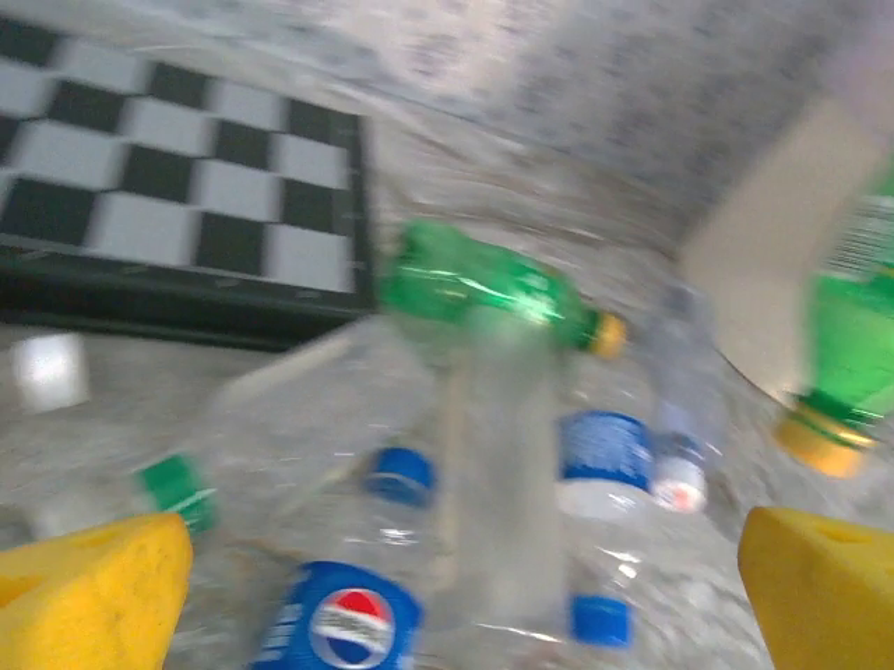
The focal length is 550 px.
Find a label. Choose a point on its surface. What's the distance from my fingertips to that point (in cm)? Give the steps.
Where the fingertips would meet: pixel (461, 541), depth: about 9.3 cm
Label: pixel (345, 617), depth: about 19.3 cm
Forward = object depth - fingertip depth = 19.3 - 9.3 = 10.0 cm
Right of the fingertips: about -4.0 cm
Down from the fingertips: about 6.5 cm
Total distance = sqrt(forward^2 + right^2 + down^2) = sqrt(10.0^2 + (-4.0)^2 + 6.5^2) = 12.6 cm
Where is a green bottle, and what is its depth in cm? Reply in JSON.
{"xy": [442, 272], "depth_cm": 32.5}
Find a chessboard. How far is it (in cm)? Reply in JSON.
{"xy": [182, 203], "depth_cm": 28.3}
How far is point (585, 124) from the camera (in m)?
0.58
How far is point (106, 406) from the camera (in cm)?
25.3
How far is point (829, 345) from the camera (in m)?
0.20
